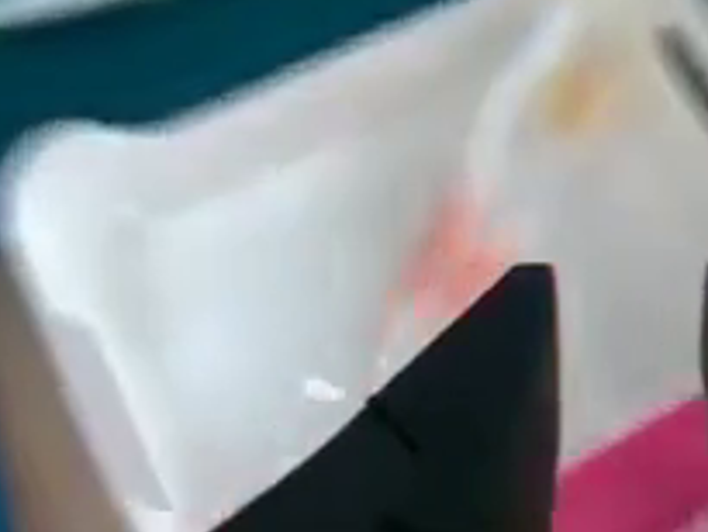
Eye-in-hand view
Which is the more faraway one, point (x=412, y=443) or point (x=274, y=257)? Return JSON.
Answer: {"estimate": "point (x=274, y=257)"}
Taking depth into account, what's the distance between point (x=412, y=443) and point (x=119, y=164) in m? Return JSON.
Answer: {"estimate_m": 0.274}
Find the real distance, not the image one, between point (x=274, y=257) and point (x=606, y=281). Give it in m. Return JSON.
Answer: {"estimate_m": 0.109}
